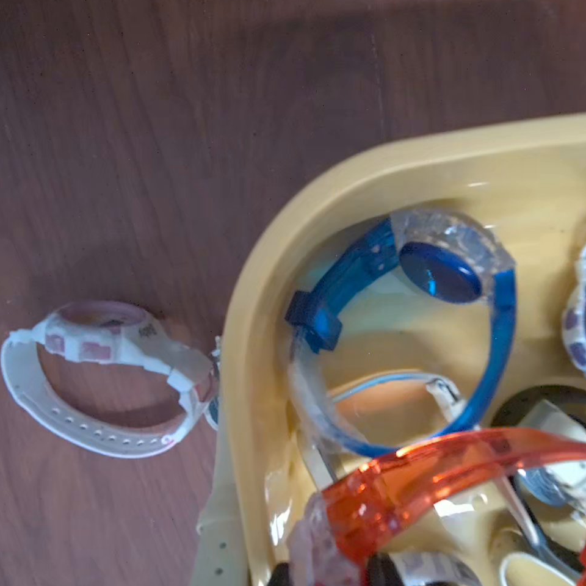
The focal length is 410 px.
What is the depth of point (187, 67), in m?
0.147
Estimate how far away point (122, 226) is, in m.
0.155
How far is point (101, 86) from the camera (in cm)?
14.7
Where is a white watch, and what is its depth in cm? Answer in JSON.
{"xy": [110, 333], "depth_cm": 14.0}
